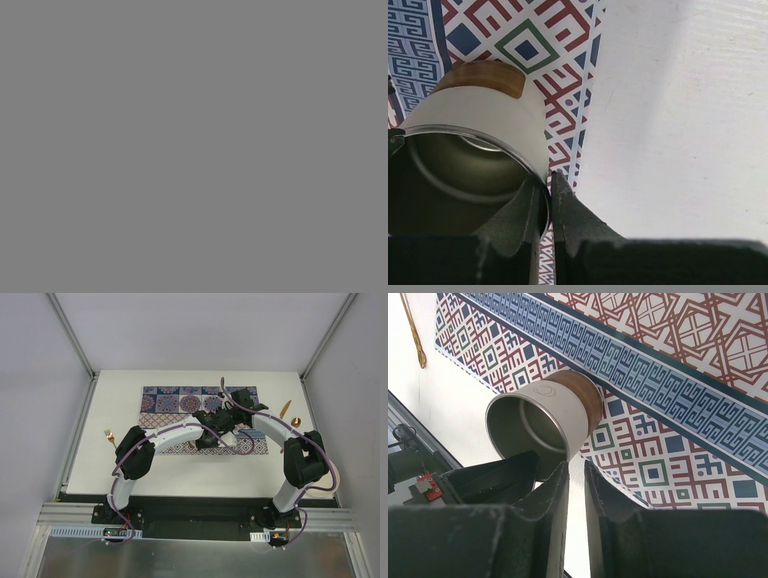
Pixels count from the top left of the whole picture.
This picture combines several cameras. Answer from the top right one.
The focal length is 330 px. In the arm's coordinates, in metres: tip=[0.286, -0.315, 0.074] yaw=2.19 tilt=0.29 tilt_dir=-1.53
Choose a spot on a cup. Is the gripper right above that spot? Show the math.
Cup: at (479, 121)
Spot straight below the gripper: (572, 102)
Error right in the image ≈ -0.023 m
Error up in the image ≈ 0.036 m (as if seen from straight overhead; perspective puts the point's pixel below the landing spot)
Image right, in the arm's axes = (cos(yaw), sin(yaw)) = (cos(2.19), sin(2.19)) = (-0.580, 0.814)
Image up, in the arm's axes = (-sin(yaw), cos(yaw)) = (-0.814, -0.580)
Move = error right * image right + error up * image up = -0.023 * (-0.580, 0.814) + 0.036 * (-0.814, -0.580) = (-0.016, -0.040) m
Goal = tip + move = (0.286, -0.315) + (-0.016, -0.040) = (0.270, -0.355) m
Length of the move = sqrt((-0.016)^2 + (-0.040)^2) = 0.043 m
Lined up (within 0.02 m)? 0.043 >= 0.02, so no
